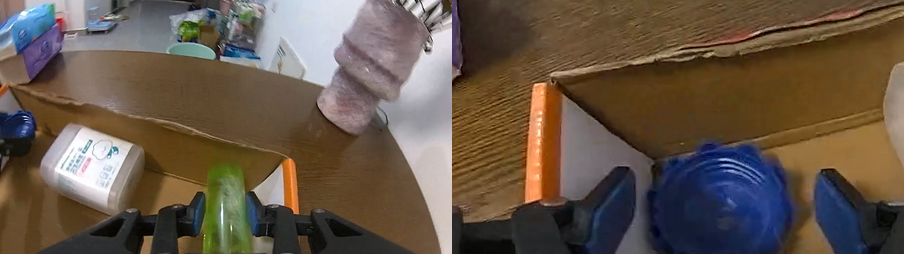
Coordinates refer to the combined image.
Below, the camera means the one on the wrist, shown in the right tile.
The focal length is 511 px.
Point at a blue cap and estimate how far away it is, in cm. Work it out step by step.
Pixel: (720, 219)
Endpoints: (648, 205), (795, 212)
Size in the image = sqrt((795 - 648)^2 + (212 - 205)^2) = 147 px
Real size ≈ 5.3 cm
Depth = focal length * real size / size in the image = 511 * 5.3 / 147 = 18.4 cm
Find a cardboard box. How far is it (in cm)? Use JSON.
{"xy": [865, 38], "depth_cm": 18.1}
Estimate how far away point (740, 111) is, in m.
0.192
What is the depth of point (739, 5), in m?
0.279
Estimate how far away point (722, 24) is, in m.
0.271
